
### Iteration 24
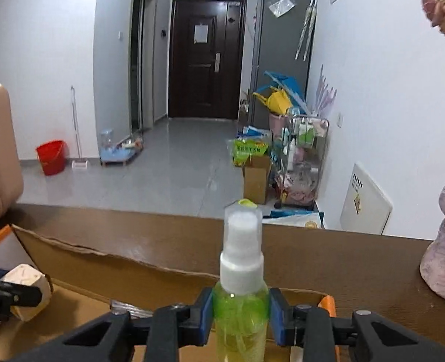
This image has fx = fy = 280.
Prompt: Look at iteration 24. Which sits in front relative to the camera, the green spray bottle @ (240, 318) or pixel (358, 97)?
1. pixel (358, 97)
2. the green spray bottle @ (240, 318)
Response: 2. the green spray bottle @ (240, 318)


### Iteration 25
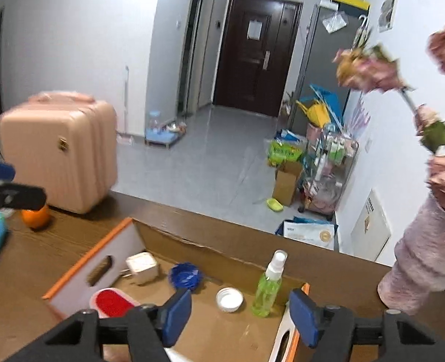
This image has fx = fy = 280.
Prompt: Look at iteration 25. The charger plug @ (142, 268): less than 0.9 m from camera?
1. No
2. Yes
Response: 2. Yes

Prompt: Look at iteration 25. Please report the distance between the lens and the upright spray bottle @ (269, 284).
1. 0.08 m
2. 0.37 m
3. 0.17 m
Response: 2. 0.37 m


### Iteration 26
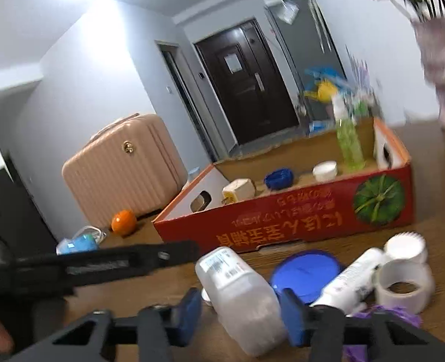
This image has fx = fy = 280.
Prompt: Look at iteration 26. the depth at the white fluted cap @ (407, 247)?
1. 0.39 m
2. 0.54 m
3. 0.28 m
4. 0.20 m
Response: 4. 0.20 m

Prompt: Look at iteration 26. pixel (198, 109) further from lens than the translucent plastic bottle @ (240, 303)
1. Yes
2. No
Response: 1. Yes


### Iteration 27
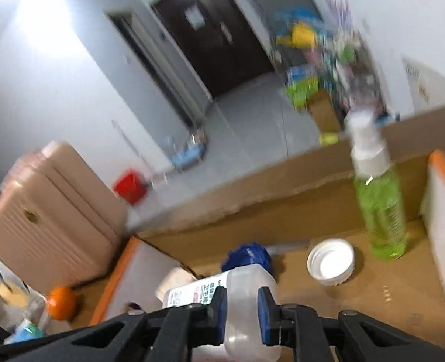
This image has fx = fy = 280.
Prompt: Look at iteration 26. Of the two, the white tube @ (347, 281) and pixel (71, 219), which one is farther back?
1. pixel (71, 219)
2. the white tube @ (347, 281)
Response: 1. pixel (71, 219)

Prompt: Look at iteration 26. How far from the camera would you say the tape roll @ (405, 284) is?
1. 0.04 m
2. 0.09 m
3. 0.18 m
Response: 3. 0.18 m

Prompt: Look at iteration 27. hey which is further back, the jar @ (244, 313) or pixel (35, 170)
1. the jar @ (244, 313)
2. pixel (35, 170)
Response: 2. pixel (35, 170)

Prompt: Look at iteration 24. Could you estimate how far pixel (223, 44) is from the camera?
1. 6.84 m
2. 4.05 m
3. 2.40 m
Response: 2. 4.05 m

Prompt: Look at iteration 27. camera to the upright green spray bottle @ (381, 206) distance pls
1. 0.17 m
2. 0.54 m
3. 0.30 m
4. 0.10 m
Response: 1. 0.17 m

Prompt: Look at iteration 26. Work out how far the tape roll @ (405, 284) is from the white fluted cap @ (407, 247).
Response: 0.03 m

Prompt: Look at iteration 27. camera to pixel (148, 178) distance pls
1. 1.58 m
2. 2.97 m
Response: 2. 2.97 m

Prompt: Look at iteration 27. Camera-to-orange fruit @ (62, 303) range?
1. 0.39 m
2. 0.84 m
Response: 1. 0.39 m

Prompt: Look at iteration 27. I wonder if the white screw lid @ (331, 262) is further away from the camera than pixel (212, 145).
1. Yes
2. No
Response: 2. No

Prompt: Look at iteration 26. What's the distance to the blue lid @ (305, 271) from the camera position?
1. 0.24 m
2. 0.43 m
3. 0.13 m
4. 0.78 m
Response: 1. 0.24 m

